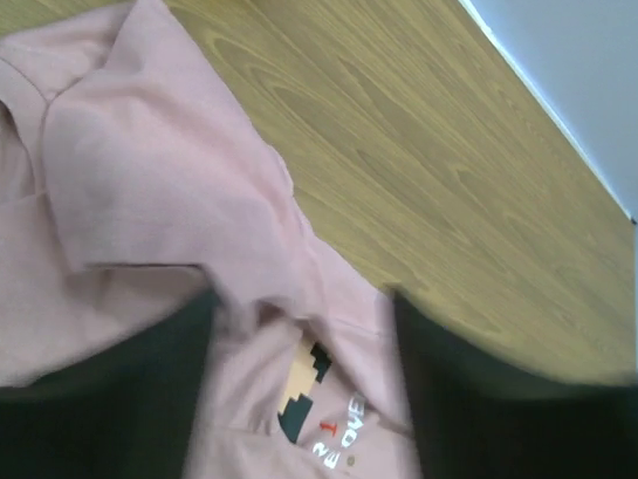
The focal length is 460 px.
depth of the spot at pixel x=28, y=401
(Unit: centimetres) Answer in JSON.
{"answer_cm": 5.2}
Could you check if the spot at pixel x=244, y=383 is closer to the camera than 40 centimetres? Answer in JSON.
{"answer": true}
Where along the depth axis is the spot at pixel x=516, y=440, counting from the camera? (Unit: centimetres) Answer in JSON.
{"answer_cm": 4.9}
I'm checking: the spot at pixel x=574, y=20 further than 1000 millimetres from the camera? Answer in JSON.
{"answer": false}
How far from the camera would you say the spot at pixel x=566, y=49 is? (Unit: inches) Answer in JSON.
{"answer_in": 25.0}
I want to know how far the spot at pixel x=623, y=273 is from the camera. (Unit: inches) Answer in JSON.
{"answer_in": 31.8}
